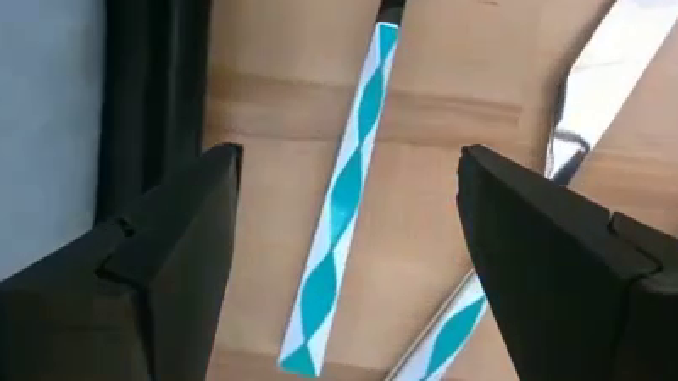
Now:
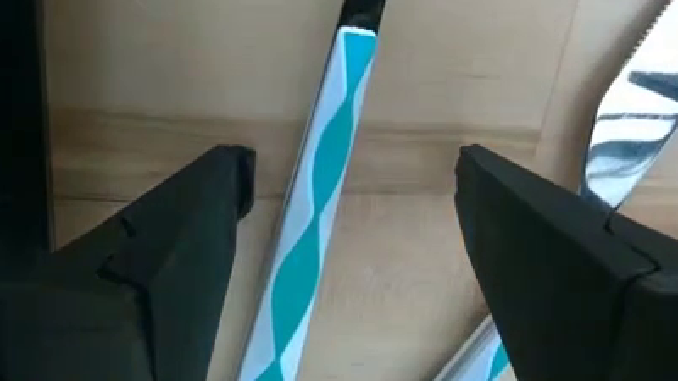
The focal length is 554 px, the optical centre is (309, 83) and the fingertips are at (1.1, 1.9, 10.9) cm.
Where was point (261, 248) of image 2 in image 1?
[324, 174]
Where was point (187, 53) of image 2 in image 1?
[287, 37]
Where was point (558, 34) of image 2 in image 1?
[529, 35]
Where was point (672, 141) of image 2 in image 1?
[619, 116]
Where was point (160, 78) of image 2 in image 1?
[270, 51]
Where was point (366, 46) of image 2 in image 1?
[392, 35]
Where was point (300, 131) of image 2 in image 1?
[353, 93]
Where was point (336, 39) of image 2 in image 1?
[374, 30]
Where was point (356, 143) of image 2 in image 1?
[386, 104]
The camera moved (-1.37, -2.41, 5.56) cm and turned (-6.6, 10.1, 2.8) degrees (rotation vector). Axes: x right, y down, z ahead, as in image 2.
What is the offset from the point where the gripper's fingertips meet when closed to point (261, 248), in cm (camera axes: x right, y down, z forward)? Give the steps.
In image 1: (324, 174)
Lens distortion: small
With the camera's turn undone = (324, 174) rotated by (6.6, -10.1, -2.8) degrees = (229, 111)
Disparity in y = 111 - 248 = -137 px
Pixels from centre = 111 - 83 = 28 px
Depth = (focal length * move down - pixels from centre * move ahead) / disparity = (554 * (-2.41) - 28 * 5.56) / (-137) = (-1335.14 - 155.68) / (-137) = -1490.82 / (-137) = 10.9 cm
Right of the camera = (x - centre x) * depth / focal length = (261 - 309) * 10.9 / 554 = -0.9 cm
Down from the camera = (y - centre y) * depth / focal length = (248 - 83) * 10.9 / 554 = 3.2 cm
Offset = (right, down, depth) - fingertips = (-0.9, 3.2, 10.9) - (1.1, 1.9, 10.9) = (-2.0, 1.3, 0.0) cm
Between the fingers? maybe
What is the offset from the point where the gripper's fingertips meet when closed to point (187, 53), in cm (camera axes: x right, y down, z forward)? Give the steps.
In image 1: (287, 37)
Lens distortion: small
With the camera's turn undone = (287, 37) rotated by (6.6, -10.1, -2.8) degrees = (182, -27)
Disparity in y = -27 - 53 = -80 px
Pixels from centre = -27 - 83 = -110 px
Depth = (focal length * move down - pixels from centre * move ahead) / disparity = (554 * (-2.41) - (-110) * 5.56) / (-80) = (-1335.14 - (-611.6)) / (-80) = -723.54 / (-80) = 9.0 cm
Right of the camera = (x - centre x) * depth / focal length = (187 - 309) * 9.0 / 554 = -2.0 cm
Down from the camera = (y - centre y) * depth / focal length = (53 - 83) * 9.0 / 554 = -0.5 cm
Offset = (right, down, depth) - fingertips = (-2.0, -0.5, 9.0) - (1.1, 1.9, 10.9) = (-3.1, -2.4, -1.9) cm
Between the fingers? no
